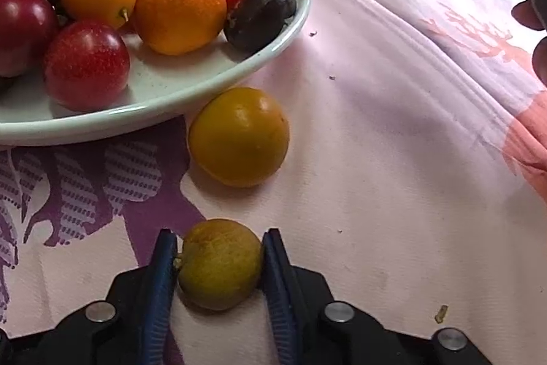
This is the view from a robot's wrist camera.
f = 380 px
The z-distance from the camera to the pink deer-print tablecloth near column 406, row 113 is 7 in.
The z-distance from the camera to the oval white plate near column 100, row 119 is 5 in.
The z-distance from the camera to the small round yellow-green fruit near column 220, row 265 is 4 in.
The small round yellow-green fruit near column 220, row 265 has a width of 1 in.
